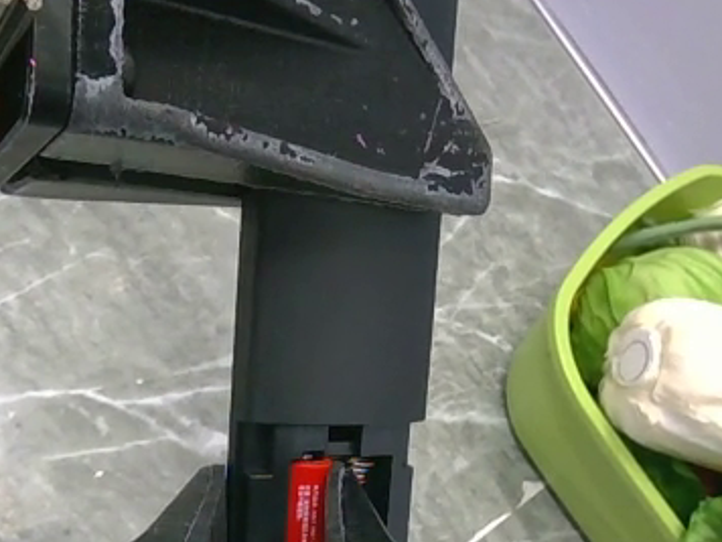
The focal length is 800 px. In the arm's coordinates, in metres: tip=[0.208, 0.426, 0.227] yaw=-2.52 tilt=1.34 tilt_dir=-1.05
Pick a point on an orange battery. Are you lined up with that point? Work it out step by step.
Orange battery: at (309, 473)
Spot straight below the gripper: (274, 486)
Offset right in the image ~ 0.002 m
Offset up in the image ~ -0.001 m
Image right, in the arm's axes = (cos(yaw), sin(yaw)) = (cos(-2.52), sin(-2.52)) = (-0.813, -0.582)
Image up, in the arm's axes = (-sin(yaw), cos(yaw)) = (0.582, -0.813)
Move = offset right * image right + offset up * image up = 0.002 * (-0.813, -0.582) + (-0.001) * (0.582, -0.813) = (-0.002, 0.000) m
New position = tip + move = (0.208, 0.426) + (-0.002, 0.000) = (0.206, 0.426) m
Length of the move = sqrt((-0.002)**2 + 0.000**2) = 0.002 m
Lined up (within 0.02 m)? 0.002 < 0.02, so yes
